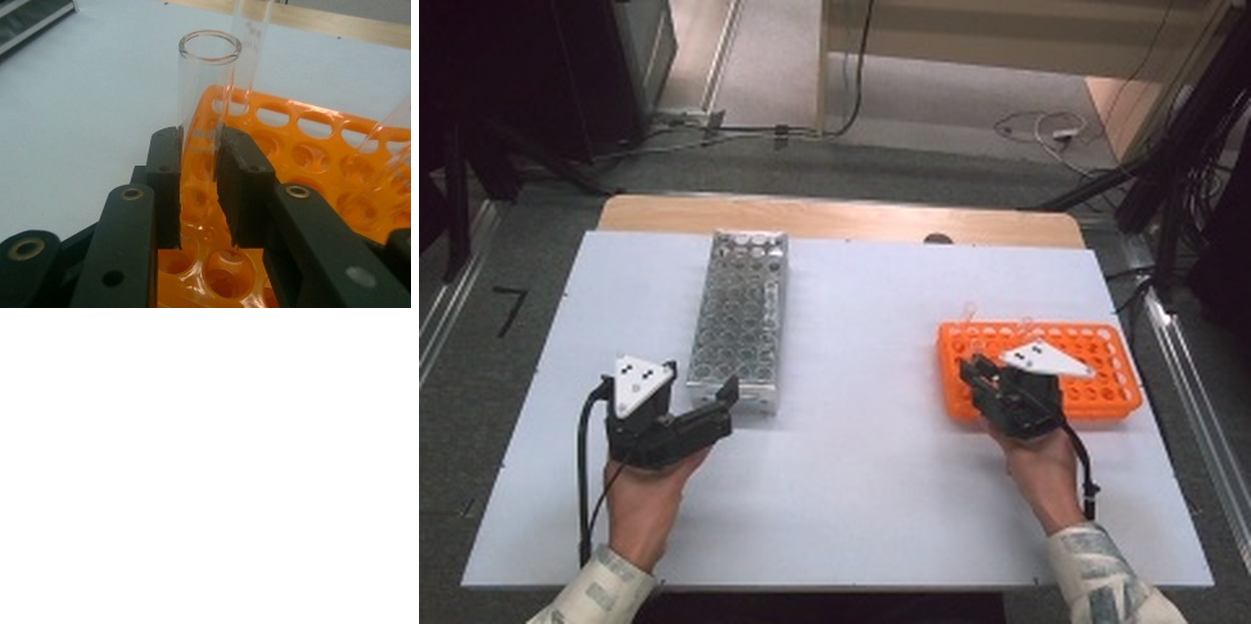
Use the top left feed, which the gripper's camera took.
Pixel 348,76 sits 26.5 cm from the camera.
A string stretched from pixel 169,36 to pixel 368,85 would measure 19.5 cm.
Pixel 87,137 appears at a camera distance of 20.1 cm.
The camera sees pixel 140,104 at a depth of 22.6 cm.
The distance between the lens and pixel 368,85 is 25.9 cm.
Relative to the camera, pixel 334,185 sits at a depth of 13.2 cm.
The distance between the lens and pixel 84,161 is 18.8 cm.
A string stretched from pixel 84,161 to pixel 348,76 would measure 23.9 cm.
